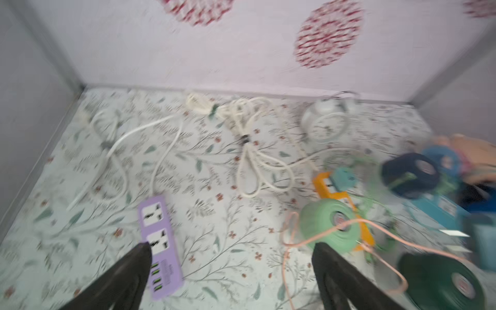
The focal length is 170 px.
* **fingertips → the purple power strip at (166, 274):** 10.2 inches
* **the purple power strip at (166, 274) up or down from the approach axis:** down
